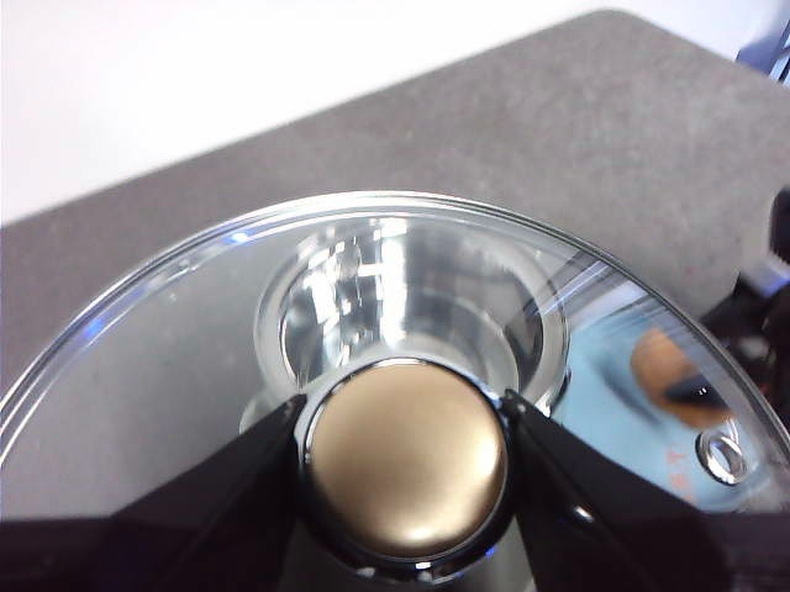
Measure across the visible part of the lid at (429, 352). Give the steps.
Physical size ~ 19.5 cm
Opposite edges: (39, 357), (719, 350)
Apparent size = sqrt((719 - 39)**2 + (357 - 350)**2) = 680 px
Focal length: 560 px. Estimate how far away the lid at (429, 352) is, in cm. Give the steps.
Distance = focal length * physical size / apparent size = 560 * 19.5 / 680 = 16.1 cm
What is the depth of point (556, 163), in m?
0.76
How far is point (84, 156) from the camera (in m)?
0.71
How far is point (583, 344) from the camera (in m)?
0.18
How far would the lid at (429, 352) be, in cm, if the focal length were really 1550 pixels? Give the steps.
Distance = focal length * physical size / apparent size = 1550 * 19.5 / 680 = 44.4 cm
